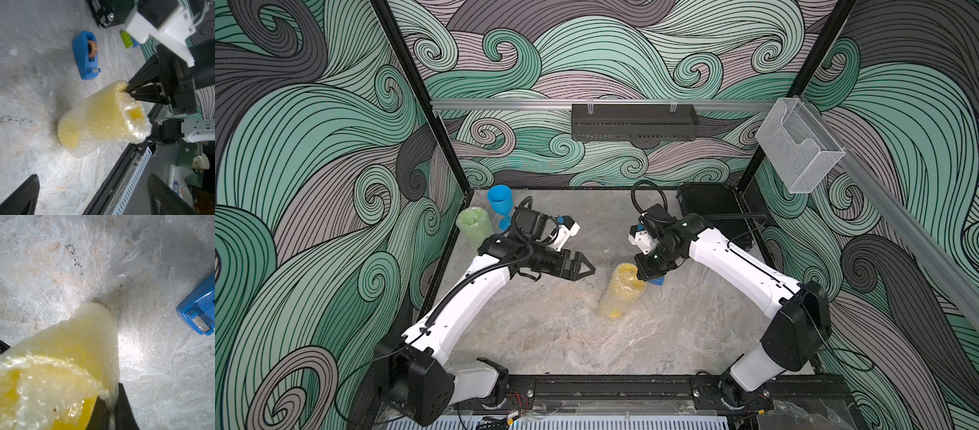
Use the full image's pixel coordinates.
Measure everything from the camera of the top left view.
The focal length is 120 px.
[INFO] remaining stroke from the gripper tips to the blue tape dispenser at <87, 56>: 0.307 meters
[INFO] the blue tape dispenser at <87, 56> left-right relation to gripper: left
